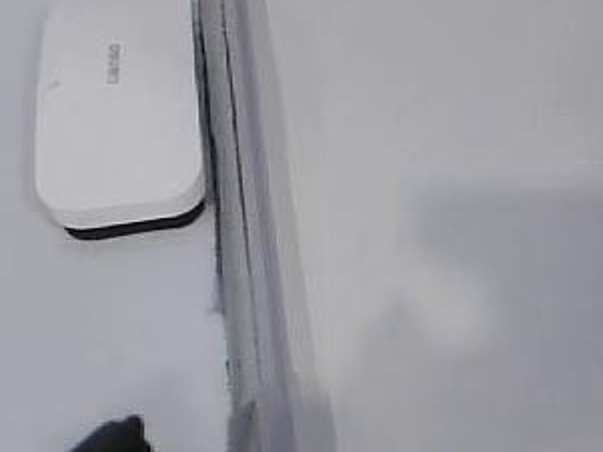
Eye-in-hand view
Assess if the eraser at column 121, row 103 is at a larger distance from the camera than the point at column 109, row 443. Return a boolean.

True

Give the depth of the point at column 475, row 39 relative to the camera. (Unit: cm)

43.4 cm

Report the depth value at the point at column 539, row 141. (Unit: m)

0.394 m

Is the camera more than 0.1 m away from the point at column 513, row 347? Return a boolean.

True

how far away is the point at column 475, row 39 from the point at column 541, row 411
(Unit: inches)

7.3 in

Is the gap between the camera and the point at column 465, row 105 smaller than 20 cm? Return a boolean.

False

